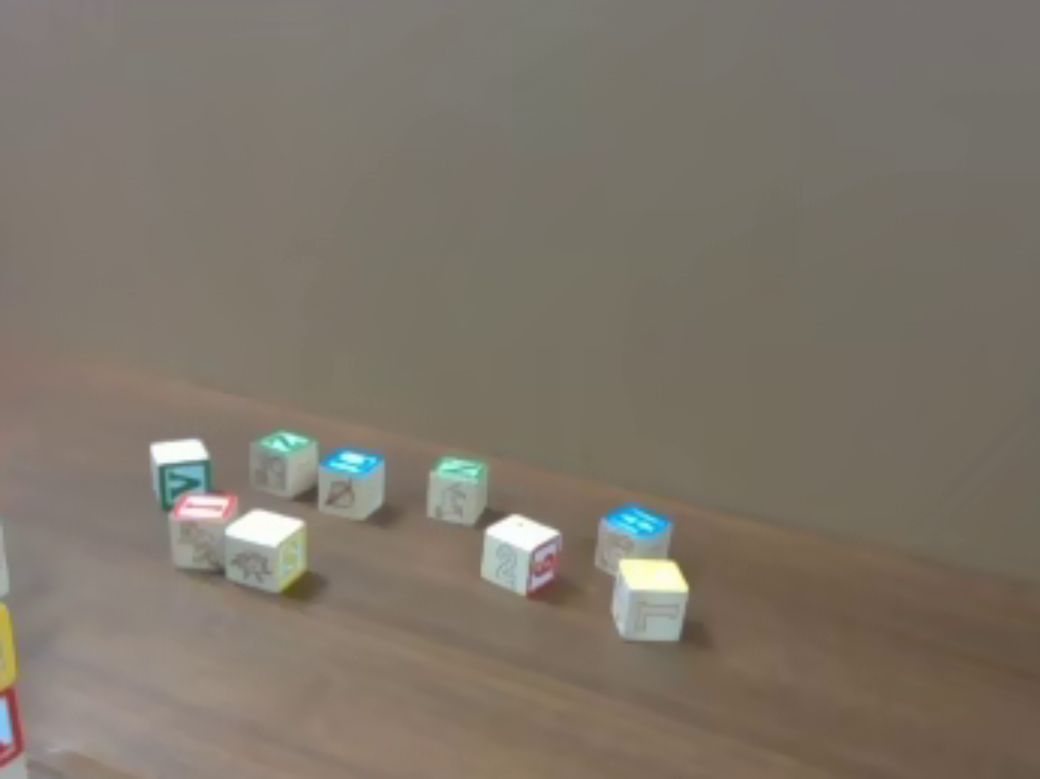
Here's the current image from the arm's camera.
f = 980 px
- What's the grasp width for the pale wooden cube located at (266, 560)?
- 3.9 centimeters.
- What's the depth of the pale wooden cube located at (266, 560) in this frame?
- 49.0 centimeters.
